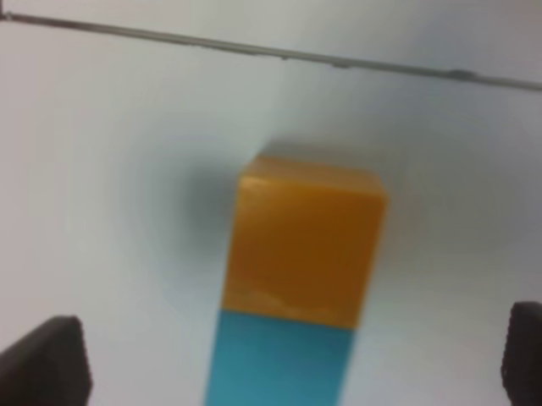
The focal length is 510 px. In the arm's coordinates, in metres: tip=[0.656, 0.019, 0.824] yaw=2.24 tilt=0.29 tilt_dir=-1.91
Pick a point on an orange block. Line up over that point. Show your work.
Orange block: pixel (290, 277)
Spot straight below the gripper: (293, 293)
Offset right in the picture ≈ -0.001 m
Offset up in the picture ≈ 0.006 m
Picture right, in the arm's axes = (cos(yaw), sin(yaw)) = (cos(2.24), sin(2.24)) = (-0.620, 0.784)
Picture up, in the arm's axes = (-sin(yaw), cos(yaw)) = (-0.784, -0.620)
Move = offset right × picture right + offset up × picture up = -0.001 × (-0.620, 0.784) + 0.006 × (-0.784, -0.620) = (-0.004, -0.005) m
Target = tip + move = (0.656, 0.019) + (-0.004, -0.005) = (0.652, 0.014) m
Distance to move = √((-0.004)² + (-0.005)²) = 0.006 m
Lined up before the move (within 0.02 m)? 0.006 < 0.02, so yes
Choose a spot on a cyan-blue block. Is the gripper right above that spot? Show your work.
Cyan-blue block: pixel (272, 361)
Spot straight below the gripper: (293, 293)
Offset right in the picture ≈ -0.006 m
Offset up in the picture ≈ -0.021 m
Picture right, in the arm's axes = (cos(yaw), sin(yaw)) = (cos(2.24), sin(2.24)) = (-0.620, 0.784)
Picture up, in the arm's axes = (-sin(yaw), cos(yaw)) = (-0.784, -0.620)
Move = offset right × picture right + offset up × picture up = -0.006 × (-0.620, 0.784) + (-0.021) × (-0.784, -0.620) = (0.020, 0.008) m
Target = tip + move = (0.656, 0.019) + (0.020, 0.008) = (0.676, 0.027) m
Distance to move = √(0.020² + 0.008²) = 0.022 m
Lined up (within 0.02 m)? 0.022 ≥ 0.02, so no
